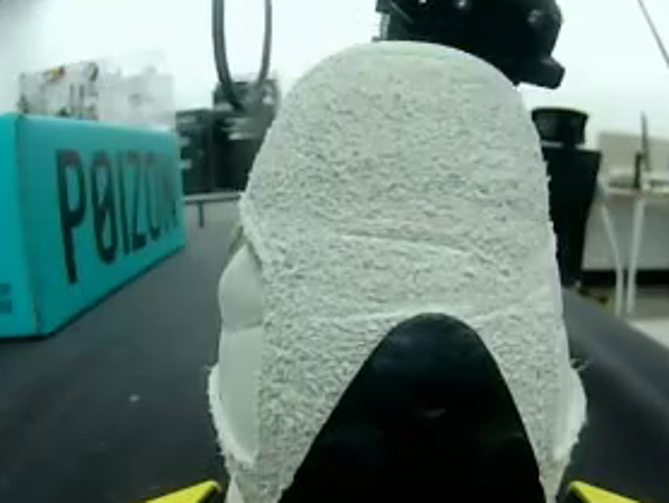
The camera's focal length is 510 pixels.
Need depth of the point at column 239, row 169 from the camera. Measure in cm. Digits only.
277.4

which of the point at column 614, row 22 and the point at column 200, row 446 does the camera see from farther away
point at column 614, row 22

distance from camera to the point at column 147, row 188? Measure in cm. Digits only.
55.3

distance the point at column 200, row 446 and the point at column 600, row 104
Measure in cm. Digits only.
360.3

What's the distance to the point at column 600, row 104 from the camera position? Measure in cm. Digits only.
306.3

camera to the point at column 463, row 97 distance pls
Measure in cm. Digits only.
9.8

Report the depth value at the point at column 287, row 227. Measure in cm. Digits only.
9.7

